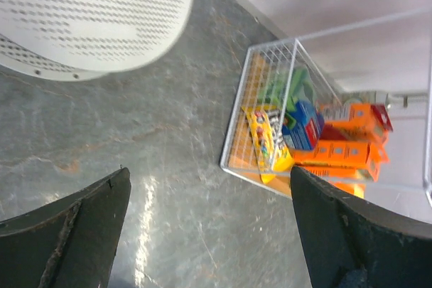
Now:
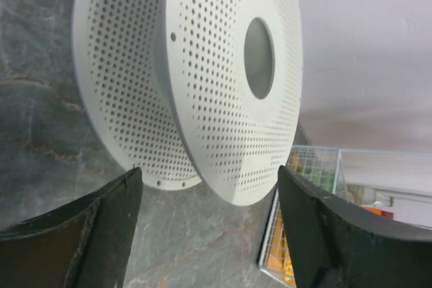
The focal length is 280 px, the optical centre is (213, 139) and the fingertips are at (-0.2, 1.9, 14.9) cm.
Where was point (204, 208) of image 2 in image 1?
[118, 102]
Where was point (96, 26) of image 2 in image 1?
out of view
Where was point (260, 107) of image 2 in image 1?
out of view
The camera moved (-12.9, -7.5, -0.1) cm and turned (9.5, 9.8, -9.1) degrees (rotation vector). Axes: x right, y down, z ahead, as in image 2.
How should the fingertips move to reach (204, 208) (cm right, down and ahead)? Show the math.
Match in image 1: (118, 102)
Lens distortion: small
Corrected for the turn = (118, 102) rotated by (-9.5, -9.8, 9.1) degrees = (67, 128)
Parallax in x = 67 - 204 = -137 px
Pixels from centre = 67 - 213 = -146 px
Depth = (focal length * move right - pixels from centre * move ahead) / parallax = (280 * (-12.9) - (-146) * (-0.1)) / (-137) = (-3612 - 14.6) / (-137) = -3626.6 / (-137) = 26.5 cm
Right of the camera = (x - centre x) * depth / focal length = (204 - 213) * 26.5 / 280 = -0.9 cm
Down from the camera = (y - centre y) * depth / focal length = (208 - 139) * 26.5 / 280 = 6.5 cm
From the fingertips = (right, down, depth) - fingertips = (-0.9, 6.5, 26.5) - (-0.2, 1.9, 14.9) = (-0.7, 4.6, 11.6) cm
Between the fingers? no
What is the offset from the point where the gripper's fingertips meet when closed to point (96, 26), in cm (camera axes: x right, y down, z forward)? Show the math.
Match in image 1: out of view, so can't triangulate
Depth ≈ 15.6 cm
Right of the camera = (x - centre x) * depth / focal length = (96 - 213) * 15.6 / 280 = -6.5 cm
Down from the camera = (y - centre y) * depth / focal length = (26 - 139) * 15.6 / 280 = -6.3 cm
From the fingertips = (right, down, depth) - fingertips = (-6.5, -6.3, 15.6) - (-0.2, 1.9, 14.9) = (-6.3, -8.2, 0.7) cm
Between the fingers? no
